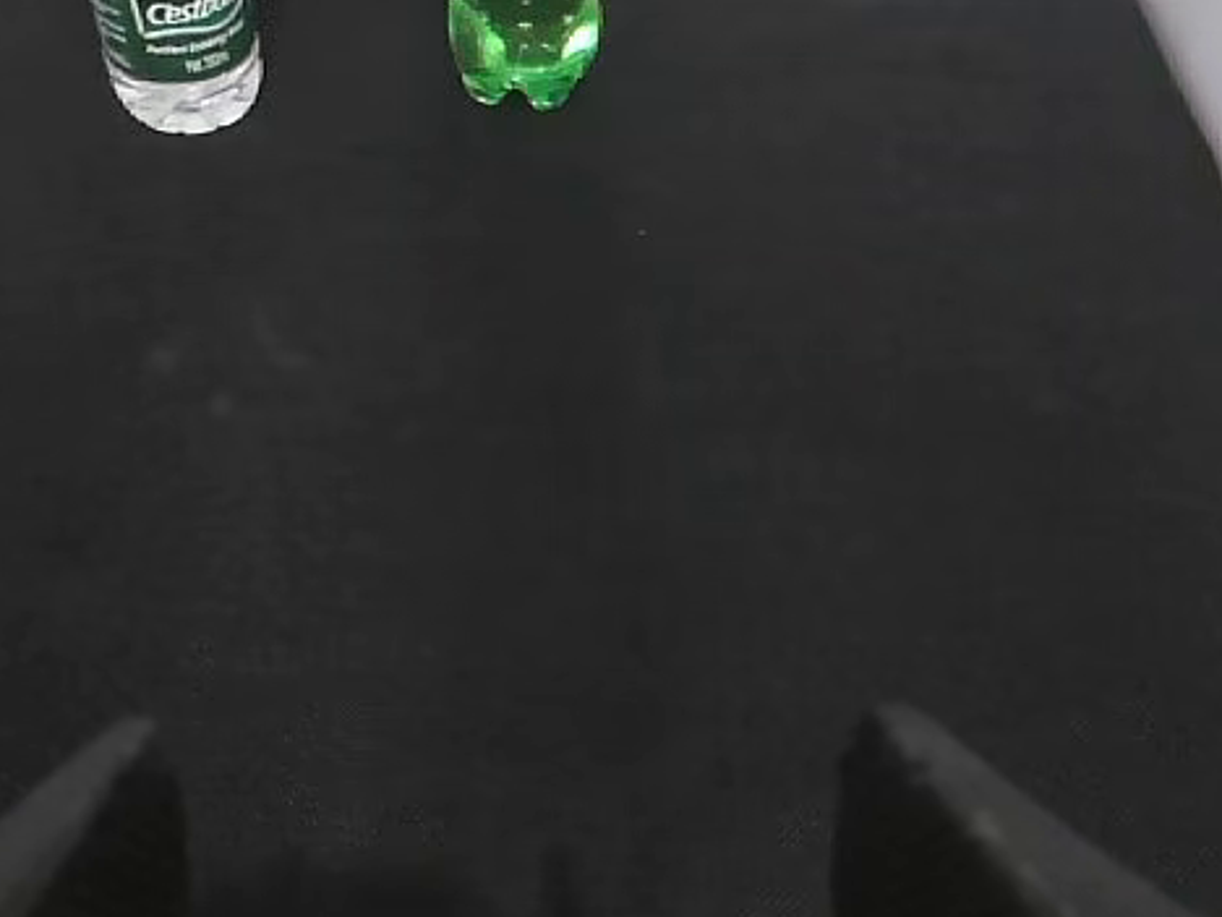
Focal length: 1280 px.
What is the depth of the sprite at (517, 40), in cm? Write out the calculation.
True span: about 5.5 cm
Opposite edges: (450, 40), (599, 40)
Apparent span = 599 - 450 = 149 px
Distance = focal length * true span / apparent span = 1280 * 5.5 / 149 = 47.2 cm
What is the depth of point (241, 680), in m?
0.36
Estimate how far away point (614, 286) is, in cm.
45.0
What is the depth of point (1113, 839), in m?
0.35
